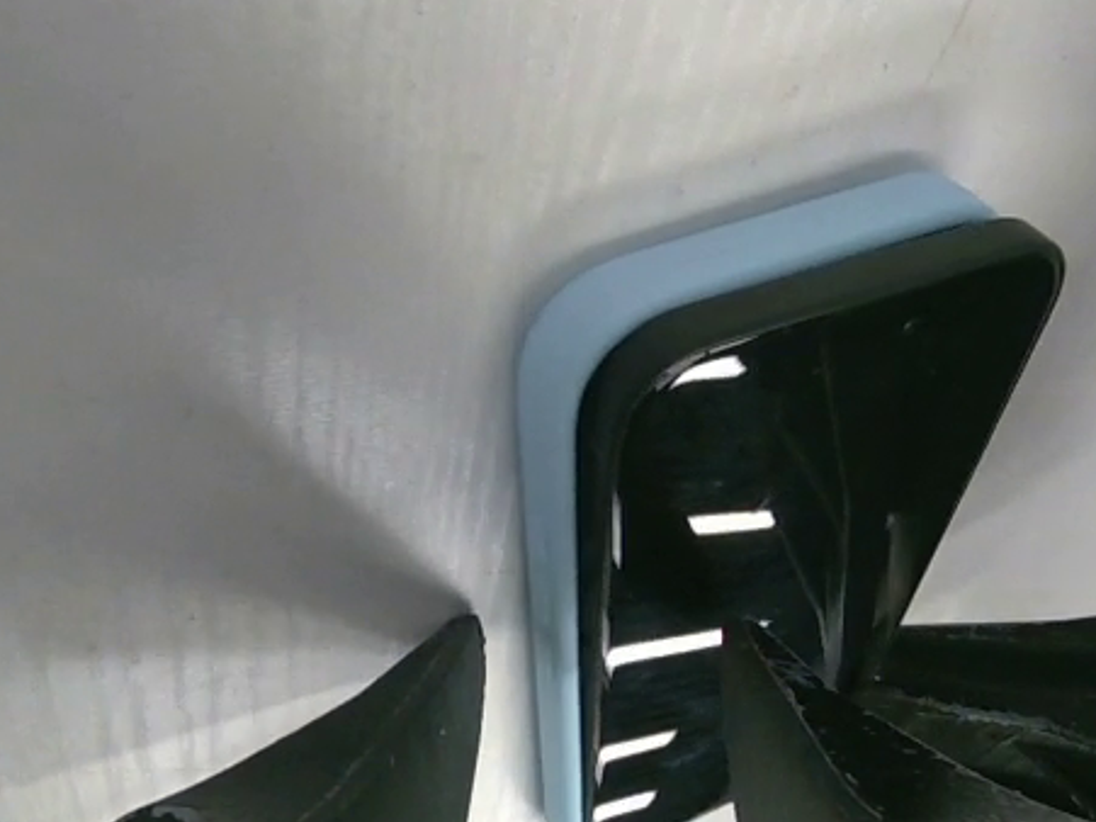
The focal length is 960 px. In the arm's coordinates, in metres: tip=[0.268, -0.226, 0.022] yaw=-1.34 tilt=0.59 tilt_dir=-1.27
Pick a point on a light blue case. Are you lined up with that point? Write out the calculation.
Light blue case: pixel (744, 254)
Where the gripper would land: (596, 635)
Error right in the picture ≈ 0.021 m
Error up in the picture ≈ 0.061 m
Picture right, in the arm's axes = (cos(yaw), sin(yaw)) = (cos(-1.34), sin(-1.34)) = (0.229, -0.973)
Picture up, in the arm's axes = (-sin(yaw), cos(yaw)) = (0.973, 0.229)
Move = error right × picture right + error up × picture up = 0.021 × (0.229, -0.973) + 0.061 × (0.973, 0.229) = (0.064, -0.006) m
Target = tip + move = (0.268, -0.226) + (0.064, -0.006) = (0.332, -0.232) m
Length of the move = √(0.064² + (-0.006)²) = 0.064 m
Lined up (within 0.02 m)? 0.064 ≥ 0.02, so no
